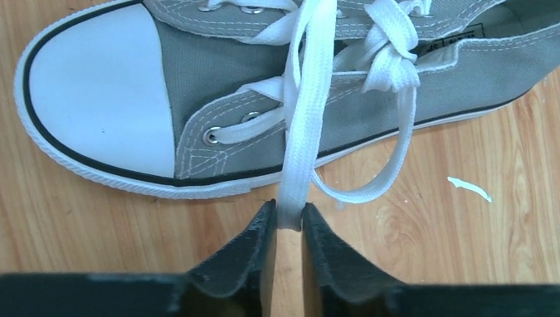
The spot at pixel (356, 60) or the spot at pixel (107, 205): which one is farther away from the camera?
Of the spot at pixel (356, 60) and the spot at pixel (107, 205), the more remote from the camera is the spot at pixel (107, 205).

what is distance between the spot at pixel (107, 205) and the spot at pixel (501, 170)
The actual distance between the spot at pixel (107, 205) and the spot at pixel (501, 170) is close to 0.224 m.

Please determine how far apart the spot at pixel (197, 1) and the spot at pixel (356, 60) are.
Straight-line distance, the spot at pixel (197, 1) to the spot at pixel (356, 60): 0.066 m.

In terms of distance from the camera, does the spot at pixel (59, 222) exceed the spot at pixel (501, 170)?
No

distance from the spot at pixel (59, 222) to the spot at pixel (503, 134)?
The spot at pixel (59, 222) and the spot at pixel (503, 134) sit about 0.250 m from each other.

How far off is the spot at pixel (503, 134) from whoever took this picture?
The camera is separated from the spot at pixel (503, 134) by 0.215 m.

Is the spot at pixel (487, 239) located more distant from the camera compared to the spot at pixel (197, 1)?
Yes

